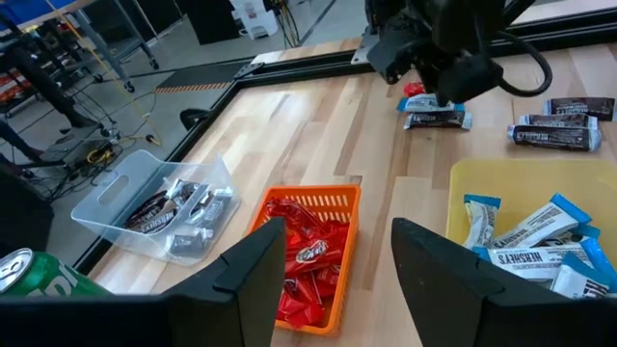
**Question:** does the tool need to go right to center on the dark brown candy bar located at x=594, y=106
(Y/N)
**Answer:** Y

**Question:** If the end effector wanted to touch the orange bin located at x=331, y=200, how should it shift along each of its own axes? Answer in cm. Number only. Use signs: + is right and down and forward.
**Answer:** [1.1, 8.9, 22.2]

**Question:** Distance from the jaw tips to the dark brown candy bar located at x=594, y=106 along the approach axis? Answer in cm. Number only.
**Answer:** 27.7

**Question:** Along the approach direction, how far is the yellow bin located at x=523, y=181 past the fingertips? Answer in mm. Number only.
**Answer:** 178

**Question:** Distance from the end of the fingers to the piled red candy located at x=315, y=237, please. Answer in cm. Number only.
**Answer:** 22.5

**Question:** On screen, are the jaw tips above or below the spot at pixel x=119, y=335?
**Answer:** above

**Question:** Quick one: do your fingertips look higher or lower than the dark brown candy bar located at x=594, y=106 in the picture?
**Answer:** lower

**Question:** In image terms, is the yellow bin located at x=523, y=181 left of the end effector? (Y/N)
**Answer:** N

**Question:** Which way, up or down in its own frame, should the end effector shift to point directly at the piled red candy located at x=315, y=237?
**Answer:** down

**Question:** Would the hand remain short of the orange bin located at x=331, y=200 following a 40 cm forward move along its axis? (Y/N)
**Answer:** N

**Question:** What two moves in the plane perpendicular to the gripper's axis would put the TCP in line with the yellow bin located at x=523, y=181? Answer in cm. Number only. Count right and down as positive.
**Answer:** [19.1, 4.9]

